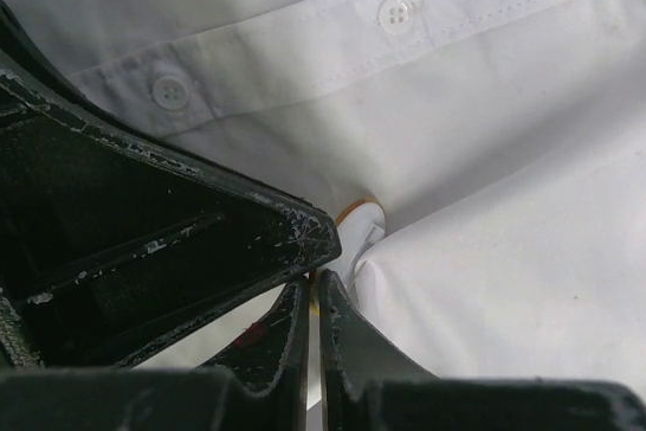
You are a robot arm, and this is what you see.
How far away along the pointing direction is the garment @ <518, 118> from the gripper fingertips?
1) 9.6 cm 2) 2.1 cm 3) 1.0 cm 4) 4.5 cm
4)
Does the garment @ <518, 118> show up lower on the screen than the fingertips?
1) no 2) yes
1)
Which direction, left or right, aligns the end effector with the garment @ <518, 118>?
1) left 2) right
2)
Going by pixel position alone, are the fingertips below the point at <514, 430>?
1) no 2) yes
1)
